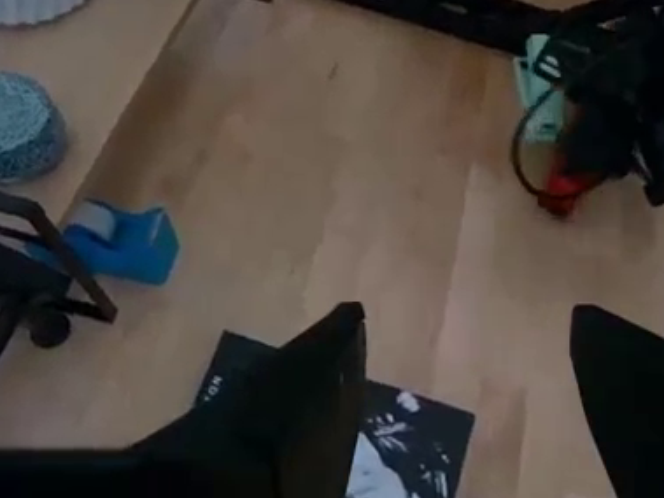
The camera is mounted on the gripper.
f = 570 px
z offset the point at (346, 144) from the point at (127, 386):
4.4 inches.
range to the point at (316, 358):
3.2 inches.
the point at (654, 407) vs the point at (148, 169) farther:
The point at (148, 169).
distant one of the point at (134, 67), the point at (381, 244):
The point at (381, 244).
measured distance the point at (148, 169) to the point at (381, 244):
9.1 inches.
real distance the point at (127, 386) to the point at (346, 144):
11.8 inches.
